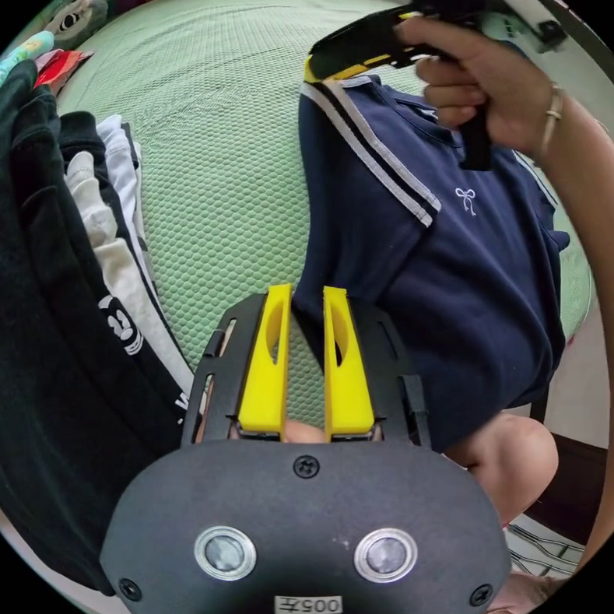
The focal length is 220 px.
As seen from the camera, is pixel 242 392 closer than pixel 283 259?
Yes

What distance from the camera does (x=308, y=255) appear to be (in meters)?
0.22

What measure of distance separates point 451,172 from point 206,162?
0.35 meters

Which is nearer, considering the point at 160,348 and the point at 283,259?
the point at 160,348

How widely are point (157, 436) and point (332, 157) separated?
0.30 meters

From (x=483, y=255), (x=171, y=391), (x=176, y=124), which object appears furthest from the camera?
(x=483, y=255)

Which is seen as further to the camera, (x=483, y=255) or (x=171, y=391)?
(x=483, y=255)

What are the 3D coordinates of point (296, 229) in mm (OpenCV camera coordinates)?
(-12, -81, 219)

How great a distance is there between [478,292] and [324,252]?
0.803ft

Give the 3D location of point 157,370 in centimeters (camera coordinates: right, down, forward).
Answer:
(-10.2, 4.4, 12.5)

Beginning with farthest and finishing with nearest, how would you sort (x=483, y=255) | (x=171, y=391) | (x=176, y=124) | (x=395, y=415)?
(x=483, y=255), (x=176, y=124), (x=171, y=391), (x=395, y=415)

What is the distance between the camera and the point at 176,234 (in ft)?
0.64

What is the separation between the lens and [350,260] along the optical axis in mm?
231

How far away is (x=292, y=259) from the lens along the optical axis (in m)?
0.22

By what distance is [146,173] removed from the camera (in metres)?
0.19

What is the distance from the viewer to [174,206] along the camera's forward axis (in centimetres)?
19.5

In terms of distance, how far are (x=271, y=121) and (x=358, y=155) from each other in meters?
0.12

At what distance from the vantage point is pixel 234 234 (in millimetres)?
207

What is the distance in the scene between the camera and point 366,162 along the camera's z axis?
22.3 centimetres

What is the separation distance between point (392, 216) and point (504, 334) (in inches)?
10.92

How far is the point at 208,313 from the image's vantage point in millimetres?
204

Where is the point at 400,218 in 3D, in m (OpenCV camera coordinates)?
(0.113, -0.107, 0.236)

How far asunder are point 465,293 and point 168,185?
405mm
